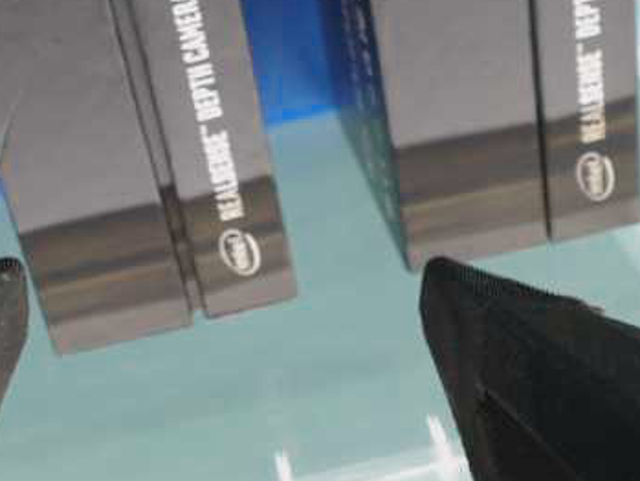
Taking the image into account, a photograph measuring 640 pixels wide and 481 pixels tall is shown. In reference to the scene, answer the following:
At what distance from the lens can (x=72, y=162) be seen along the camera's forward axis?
228 mm

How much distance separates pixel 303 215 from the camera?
1.044 ft

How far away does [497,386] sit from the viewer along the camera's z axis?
0.439 feet

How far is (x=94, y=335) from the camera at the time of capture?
0.248m

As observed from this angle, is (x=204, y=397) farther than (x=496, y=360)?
Yes

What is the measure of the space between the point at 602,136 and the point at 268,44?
0.347 ft

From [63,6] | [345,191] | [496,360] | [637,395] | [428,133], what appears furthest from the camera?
[345,191]

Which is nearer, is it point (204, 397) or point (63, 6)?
point (63, 6)

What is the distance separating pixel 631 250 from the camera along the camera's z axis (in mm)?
279

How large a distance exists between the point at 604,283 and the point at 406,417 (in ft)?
0.203

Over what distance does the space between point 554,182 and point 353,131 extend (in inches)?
2.36

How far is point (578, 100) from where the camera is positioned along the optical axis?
239 millimetres

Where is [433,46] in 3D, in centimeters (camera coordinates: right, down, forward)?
(2.2, -3.7, 22.9)

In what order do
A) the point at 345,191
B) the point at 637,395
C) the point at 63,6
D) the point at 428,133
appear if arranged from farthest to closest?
the point at 345,191 > the point at 428,133 > the point at 63,6 > the point at 637,395

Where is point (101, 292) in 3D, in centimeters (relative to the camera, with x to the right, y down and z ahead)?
(-4.6, 1.1, 24.4)

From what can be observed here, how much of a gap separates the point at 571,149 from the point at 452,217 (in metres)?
0.027

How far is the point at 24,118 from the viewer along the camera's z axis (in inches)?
8.72

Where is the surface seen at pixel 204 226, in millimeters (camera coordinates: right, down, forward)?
(-24, -3, 241)

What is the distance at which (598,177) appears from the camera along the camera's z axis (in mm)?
248

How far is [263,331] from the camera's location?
0.993ft

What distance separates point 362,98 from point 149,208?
0.056 m

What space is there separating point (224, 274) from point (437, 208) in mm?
47

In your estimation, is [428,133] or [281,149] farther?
[281,149]
